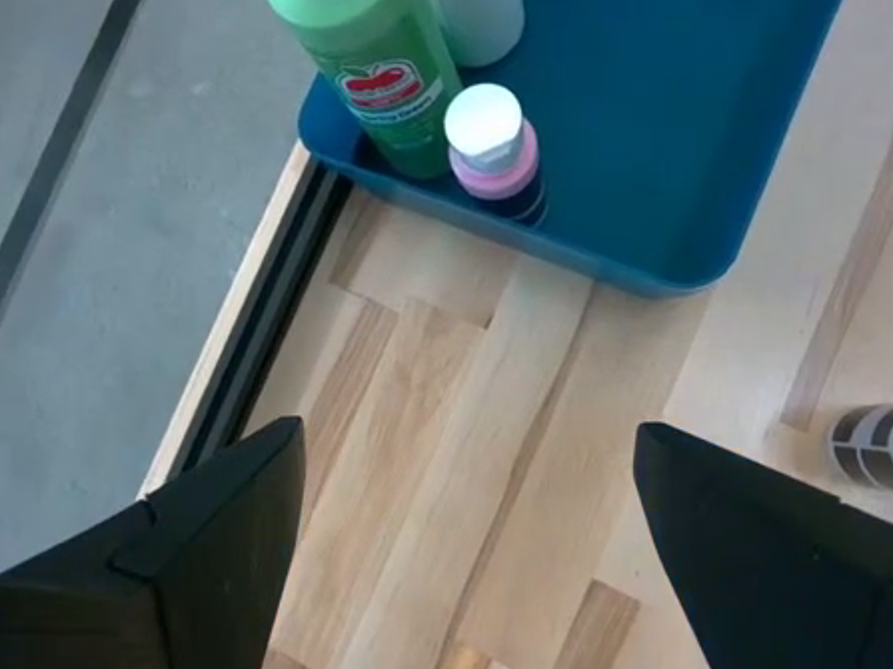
Q1. Out of reach or not: with a 300 mm straight-line reach from the fingertips, is the small pink bottle at (494, 154) out of reach? (Y/N)
A1. N.

Q2. Quick check: is the green bottle at (356, 10) on the right side of the gripper? (Y/N)
A2. N.

Q3. in the photo, does the small pink bottle at (494, 154) have to go down or up to get to the green bottle at (356, 10)?
A3. Up.

